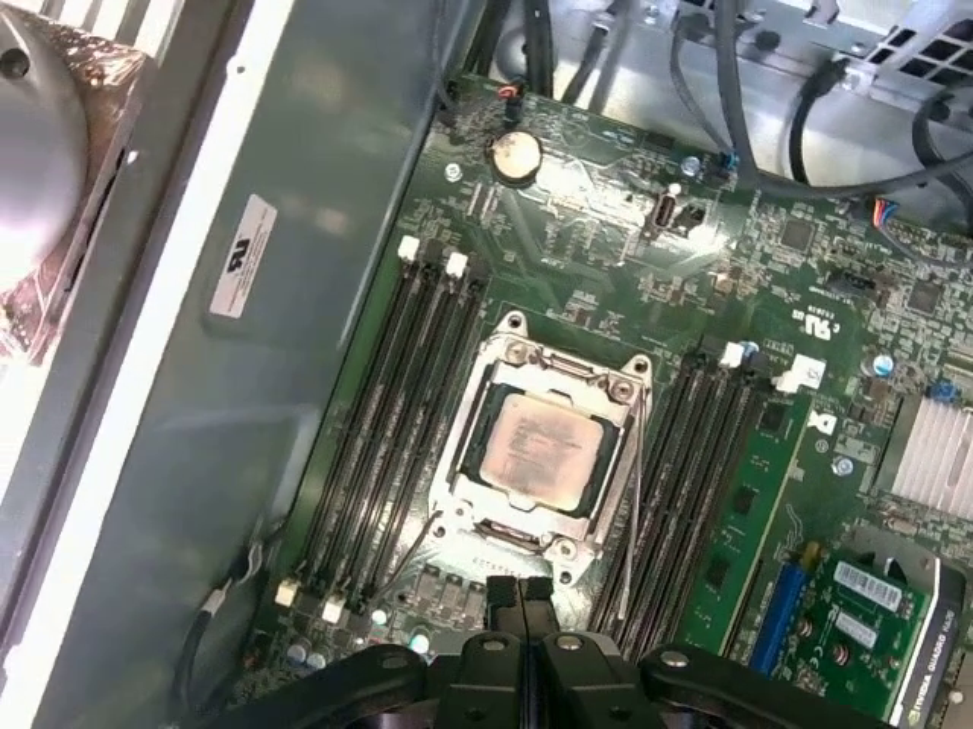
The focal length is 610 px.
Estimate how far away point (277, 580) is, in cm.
25.5
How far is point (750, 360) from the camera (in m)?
0.234
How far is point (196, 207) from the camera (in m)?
0.109
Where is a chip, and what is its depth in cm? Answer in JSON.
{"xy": [541, 448], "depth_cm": 24.4}
